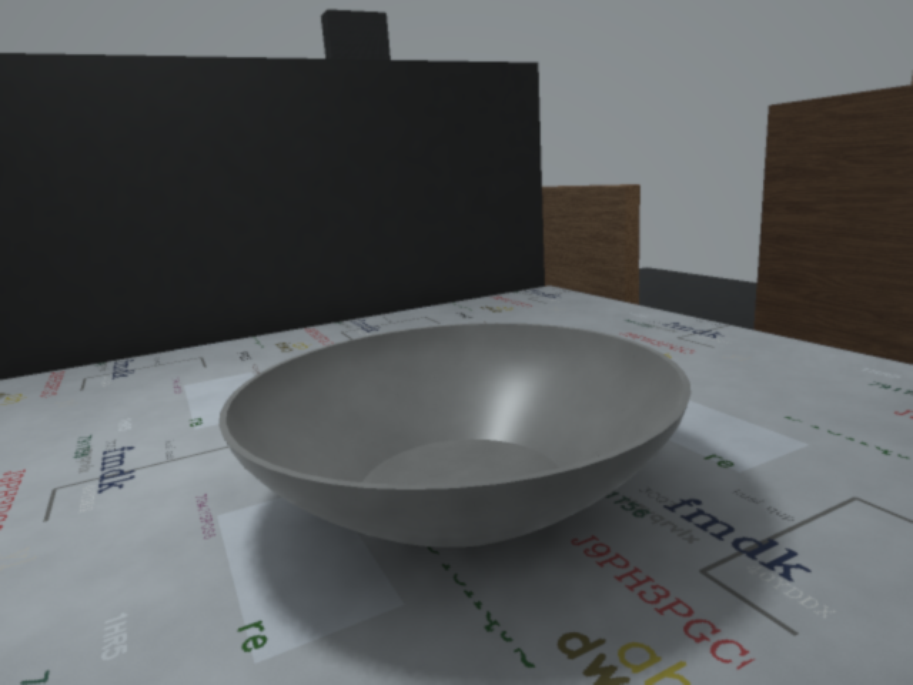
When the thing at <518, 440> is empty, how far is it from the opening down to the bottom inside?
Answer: 6.6 centimetres
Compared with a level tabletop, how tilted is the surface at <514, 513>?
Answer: 55 degrees
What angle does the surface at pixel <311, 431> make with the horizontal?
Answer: 43 degrees
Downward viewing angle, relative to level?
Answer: 16 degrees
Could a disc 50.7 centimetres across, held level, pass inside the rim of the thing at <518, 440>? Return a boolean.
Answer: false
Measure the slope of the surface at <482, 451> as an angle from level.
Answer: 0 degrees
